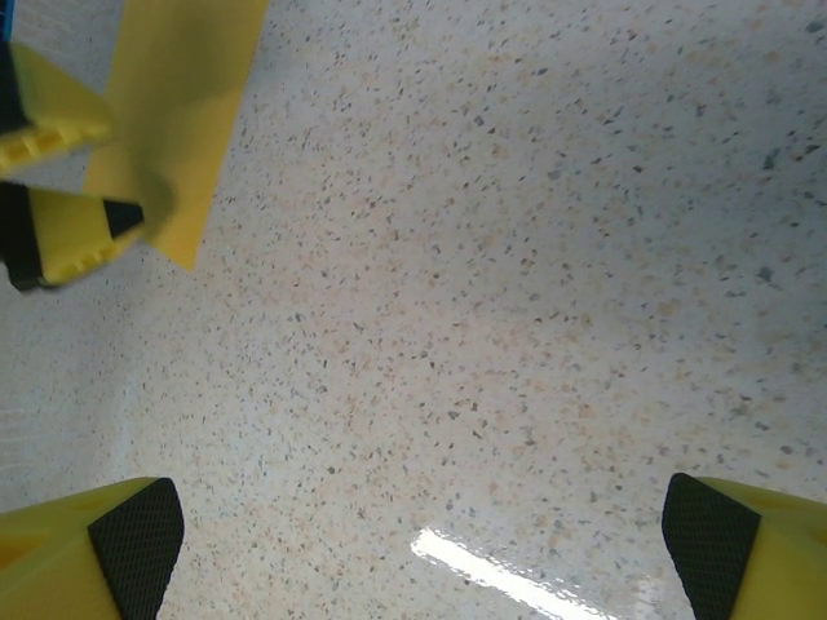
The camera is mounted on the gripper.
Query: How far is the orange-yellow paper sheet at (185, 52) displaced sideways from the gripper fingers?
[A] left 15.4cm
[B] right 15.4cm
Result: A
Query: From the hand camera, give the orange-yellow paper sheet's vertical offset from the gripper centerline.
[A] down 8.2cm
[B] up 8.2cm
Result: B
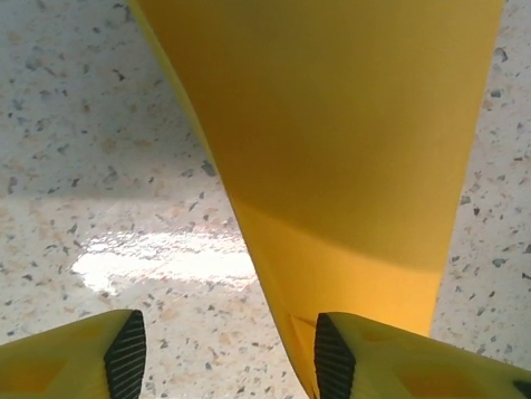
Query: How far is the orange-yellow paper sheet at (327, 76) displaced sideways from the gripper fingers?
[A] right 2.5cm
[B] left 2.5cm
Result: A
Query: From the hand camera, give the orange-yellow paper sheet's vertical offset from the gripper centerline.
[A] down 4.3cm
[B] up 4.3cm
Result: B
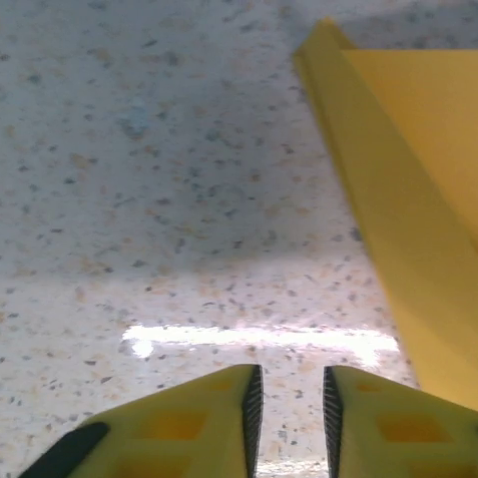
Query: How far is the orange-yellow paper sheet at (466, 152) displaced sideways from the gripper fingers?
[A] right 5.4cm
[B] left 5.4cm
Result: A
Query: From the hand camera, give the orange-yellow paper sheet's vertical offset from the gripper centerline.
[A] up 4.2cm
[B] down 4.2cm
Result: A
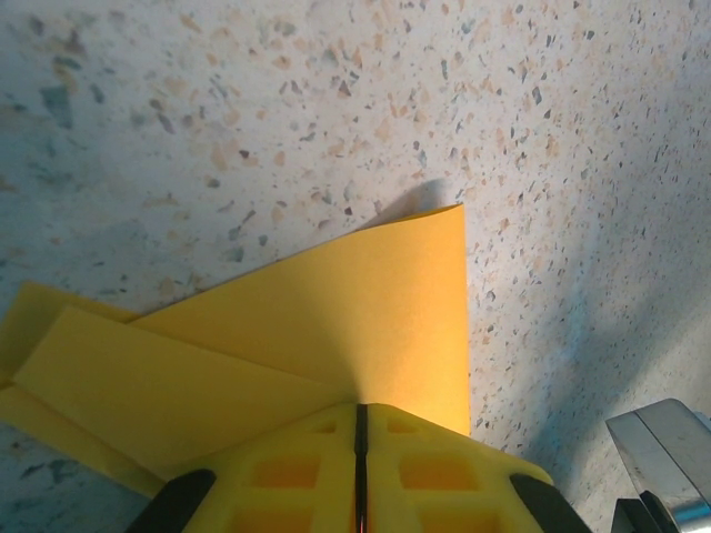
Query: How far is the paper at (169, 402) displaced sideways from the gripper fingers?
[A] left 2.9cm
[B] right 2.9cm
Result: A
Query: From the hand camera, give the paper at (169, 402)'s vertical offset from the gripper centerline.
[A] up 2.5cm
[B] down 2.5cm
Result: A
